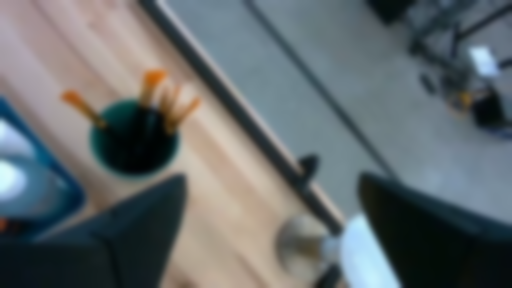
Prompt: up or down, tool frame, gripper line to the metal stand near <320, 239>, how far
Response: 21.2 cm down

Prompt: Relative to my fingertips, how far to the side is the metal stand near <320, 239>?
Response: 8.4 cm right

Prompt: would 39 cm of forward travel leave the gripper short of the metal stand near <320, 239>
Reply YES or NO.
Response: NO

